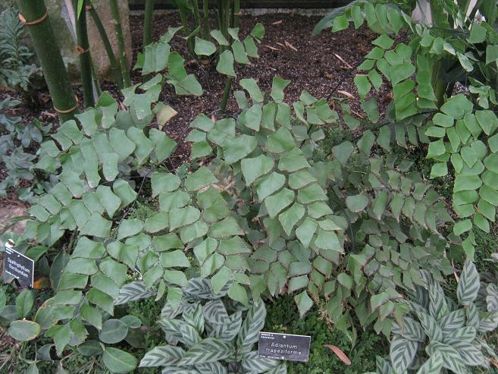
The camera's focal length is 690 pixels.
The range from the camera to the plant label stake at (x=284, y=347) is 1.39 metres.
The striped patterned leaf at (x=207, y=351) sits 1.37 metres from the camera.
Between the point at (x=114, y=156) and the point at (x=463, y=297), the one closer to the camera is the point at (x=114, y=156).
Along the camera's viewing axis, the point at (x=251, y=167) is 1.13 metres out.
